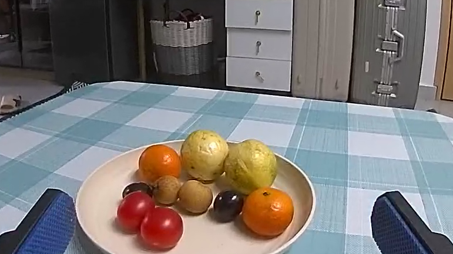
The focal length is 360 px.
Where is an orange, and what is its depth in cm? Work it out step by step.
Pixel: (267, 209)
Opposite edges: (243, 204), (291, 220)
Span in pixels = √((291 − 243)² + (220 − 204)²) = 51 px
Actual span ≈ 3.8 cm
Distance from the camera = focal length × actual span ÷ span in pixels = 360 × 3.8 ÷ 51 = 26.8 cm
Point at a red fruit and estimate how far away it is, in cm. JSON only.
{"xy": [136, 204], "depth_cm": 26.5}
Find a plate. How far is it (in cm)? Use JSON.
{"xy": [214, 249], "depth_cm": 25.2}
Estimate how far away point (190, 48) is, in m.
1.908
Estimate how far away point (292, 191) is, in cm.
31.2
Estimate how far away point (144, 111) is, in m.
0.545
